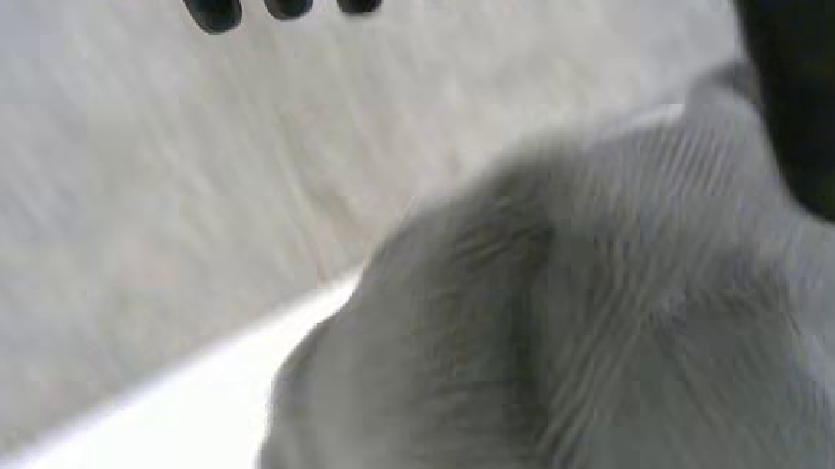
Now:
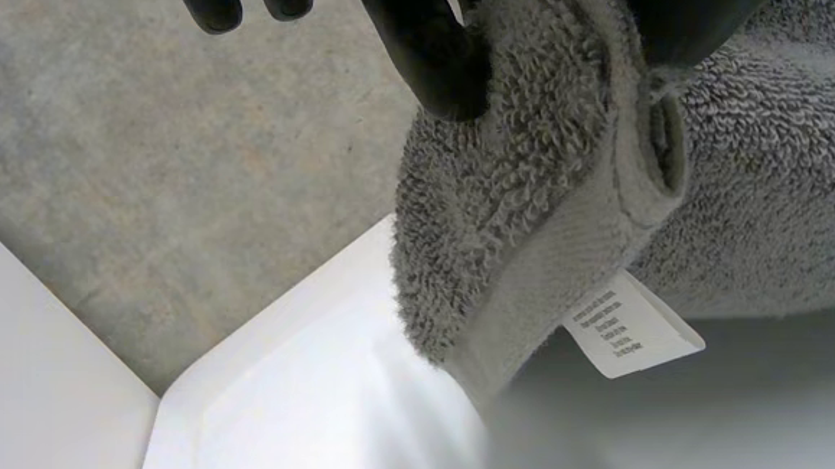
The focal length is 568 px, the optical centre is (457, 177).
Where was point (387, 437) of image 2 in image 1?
out of view
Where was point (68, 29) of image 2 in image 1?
out of view
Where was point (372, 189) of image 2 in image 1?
[138, 354]
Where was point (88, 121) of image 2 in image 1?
out of view
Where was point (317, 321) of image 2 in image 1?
out of view
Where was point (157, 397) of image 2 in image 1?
out of view
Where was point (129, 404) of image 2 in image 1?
out of view
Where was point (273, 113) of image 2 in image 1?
[18, 243]
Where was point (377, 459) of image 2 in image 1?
out of view
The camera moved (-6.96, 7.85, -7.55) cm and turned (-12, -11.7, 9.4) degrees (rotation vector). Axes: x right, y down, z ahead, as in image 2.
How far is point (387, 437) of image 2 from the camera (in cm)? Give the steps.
Same point in image 1: out of view, so can't triangulate
Depth ≈ 36.0 cm
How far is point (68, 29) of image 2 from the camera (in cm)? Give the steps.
Same point in image 1: out of view, so can't triangulate
Depth ≈ 59.8 cm
